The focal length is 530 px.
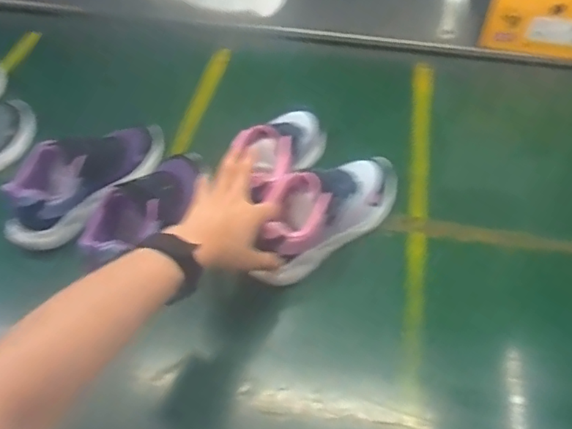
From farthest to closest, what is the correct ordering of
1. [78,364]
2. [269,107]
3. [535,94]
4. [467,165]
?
1. [467,165]
2. [535,94]
3. [269,107]
4. [78,364]

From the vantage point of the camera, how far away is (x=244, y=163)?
0.595 m

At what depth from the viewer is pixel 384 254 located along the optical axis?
644 millimetres

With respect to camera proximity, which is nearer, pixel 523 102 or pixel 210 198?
pixel 210 198

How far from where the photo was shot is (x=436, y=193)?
3.636 feet

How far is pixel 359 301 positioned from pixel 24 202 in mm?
398

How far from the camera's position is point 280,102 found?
82.9 centimetres

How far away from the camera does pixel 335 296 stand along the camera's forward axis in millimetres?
632

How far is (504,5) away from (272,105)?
0.397 m

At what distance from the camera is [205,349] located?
62.9cm

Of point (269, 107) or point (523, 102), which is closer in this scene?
point (269, 107)

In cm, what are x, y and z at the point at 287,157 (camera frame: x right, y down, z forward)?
(0.3, -7.0, 66.1)

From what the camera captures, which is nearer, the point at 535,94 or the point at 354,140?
the point at 354,140

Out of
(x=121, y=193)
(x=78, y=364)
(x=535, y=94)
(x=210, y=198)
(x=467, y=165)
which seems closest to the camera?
(x=78, y=364)

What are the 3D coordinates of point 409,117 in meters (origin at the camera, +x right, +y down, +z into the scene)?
(0.199, -0.156, 0.851)

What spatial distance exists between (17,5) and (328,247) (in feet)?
3.122

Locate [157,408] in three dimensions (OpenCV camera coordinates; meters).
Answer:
(-0.146, 0.223, 0.616)

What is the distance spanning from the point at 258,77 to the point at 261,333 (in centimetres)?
39.5

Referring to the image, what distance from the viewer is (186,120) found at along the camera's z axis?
0.831 m

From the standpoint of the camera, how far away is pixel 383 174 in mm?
683

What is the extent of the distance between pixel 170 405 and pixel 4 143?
17.07 inches

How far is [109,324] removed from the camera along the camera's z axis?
392mm

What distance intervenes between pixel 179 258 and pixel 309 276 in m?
0.225
